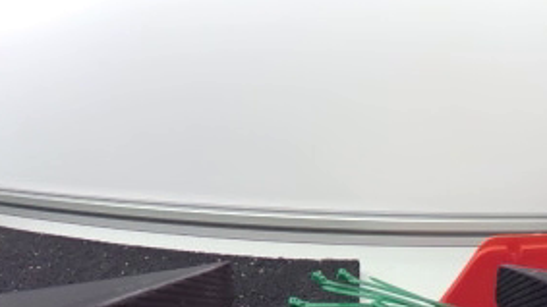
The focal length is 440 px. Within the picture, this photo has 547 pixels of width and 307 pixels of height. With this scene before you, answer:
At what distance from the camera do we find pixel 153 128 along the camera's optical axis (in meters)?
0.669

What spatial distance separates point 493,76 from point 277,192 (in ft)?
1.171

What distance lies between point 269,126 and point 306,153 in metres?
0.066

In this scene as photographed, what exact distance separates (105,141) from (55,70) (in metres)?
0.159

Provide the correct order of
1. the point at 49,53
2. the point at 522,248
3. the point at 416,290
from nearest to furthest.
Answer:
the point at 522,248
the point at 416,290
the point at 49,53

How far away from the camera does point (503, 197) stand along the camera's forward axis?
586 millimetres

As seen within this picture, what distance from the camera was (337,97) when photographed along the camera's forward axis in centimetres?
60.6

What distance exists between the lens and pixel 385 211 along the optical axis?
62.1 centimetres

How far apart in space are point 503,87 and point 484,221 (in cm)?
19.4

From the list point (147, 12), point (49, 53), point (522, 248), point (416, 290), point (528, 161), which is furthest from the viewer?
point (49, 53)

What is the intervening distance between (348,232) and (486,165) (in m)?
0.223

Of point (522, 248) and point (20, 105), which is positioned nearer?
point (522, 248)

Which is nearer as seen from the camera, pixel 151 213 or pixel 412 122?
pixel 412 122

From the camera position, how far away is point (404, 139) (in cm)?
59.9

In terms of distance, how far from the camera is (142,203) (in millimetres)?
678

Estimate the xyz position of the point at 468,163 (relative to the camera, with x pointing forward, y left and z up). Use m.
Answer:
(0.586, -0.278, -0.014)

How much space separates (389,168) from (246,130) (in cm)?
21.4

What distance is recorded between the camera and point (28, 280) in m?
0.454

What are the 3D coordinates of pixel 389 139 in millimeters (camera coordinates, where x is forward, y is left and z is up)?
(603, -162, 19)

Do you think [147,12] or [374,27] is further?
[147,12]

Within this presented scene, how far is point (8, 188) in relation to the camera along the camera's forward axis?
0.744m

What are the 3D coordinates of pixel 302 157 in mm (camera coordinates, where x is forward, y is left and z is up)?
(633, -42, -6)

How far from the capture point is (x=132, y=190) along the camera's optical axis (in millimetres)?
700
